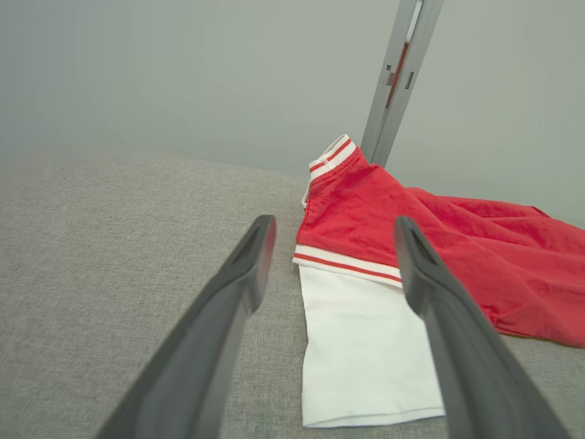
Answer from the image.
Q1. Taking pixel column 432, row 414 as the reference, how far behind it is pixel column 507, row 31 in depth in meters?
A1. around 0.356 m

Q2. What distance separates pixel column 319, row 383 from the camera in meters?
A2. around 0.182 m

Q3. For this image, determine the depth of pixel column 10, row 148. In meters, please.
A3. around 0.735 m

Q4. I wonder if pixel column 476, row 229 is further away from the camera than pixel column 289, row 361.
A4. yes

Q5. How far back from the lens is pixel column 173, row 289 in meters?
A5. around 0.228 m

